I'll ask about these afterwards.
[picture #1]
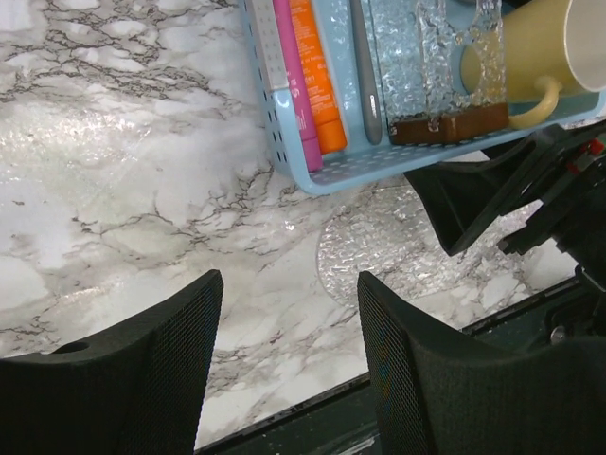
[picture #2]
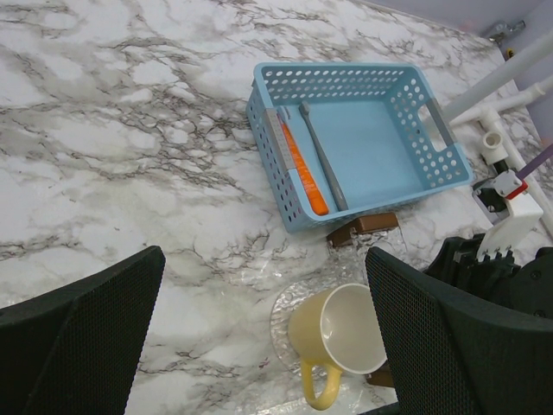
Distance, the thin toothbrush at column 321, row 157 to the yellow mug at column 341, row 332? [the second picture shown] 24.4 centimetres
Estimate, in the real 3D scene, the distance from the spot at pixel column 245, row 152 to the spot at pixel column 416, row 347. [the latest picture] 39.0 centimetres
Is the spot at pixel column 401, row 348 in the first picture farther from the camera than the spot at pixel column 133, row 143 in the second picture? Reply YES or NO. NO
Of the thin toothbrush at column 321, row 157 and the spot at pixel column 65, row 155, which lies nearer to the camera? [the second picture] The spot at pixel column 65, row 155
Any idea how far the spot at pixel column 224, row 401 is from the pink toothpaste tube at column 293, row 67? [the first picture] 27.8 centimetres
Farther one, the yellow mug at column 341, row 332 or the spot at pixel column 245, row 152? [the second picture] The spot at pixel column 245, row 152
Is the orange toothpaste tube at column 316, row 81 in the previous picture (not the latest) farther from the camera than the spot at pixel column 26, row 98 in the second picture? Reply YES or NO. NO
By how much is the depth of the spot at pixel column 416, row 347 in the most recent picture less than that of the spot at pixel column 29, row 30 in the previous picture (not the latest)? 12.8 centimetres
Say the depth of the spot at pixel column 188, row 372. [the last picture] 34.2 centimetres
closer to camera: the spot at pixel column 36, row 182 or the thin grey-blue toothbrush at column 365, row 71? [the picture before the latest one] The spot at pixel column 36, row 182
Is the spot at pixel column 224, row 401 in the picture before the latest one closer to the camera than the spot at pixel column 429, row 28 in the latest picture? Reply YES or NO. YES
